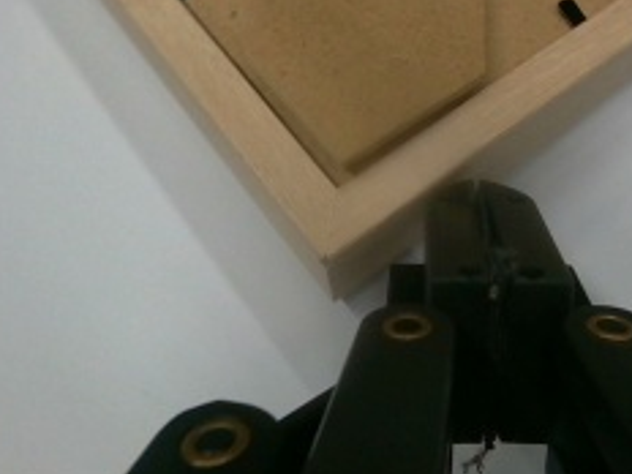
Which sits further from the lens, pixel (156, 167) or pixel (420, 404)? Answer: Pixel (156, 167) is further away.
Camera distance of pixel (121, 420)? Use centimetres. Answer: The camera is 11.5 cm from pixel (121, 420).
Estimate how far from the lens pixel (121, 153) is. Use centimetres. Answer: It's 13.7 cm away.
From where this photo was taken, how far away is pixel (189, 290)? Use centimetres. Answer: It's about 12.4 cm away.
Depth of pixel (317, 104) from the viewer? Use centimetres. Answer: Estimated at 11.2 cm.
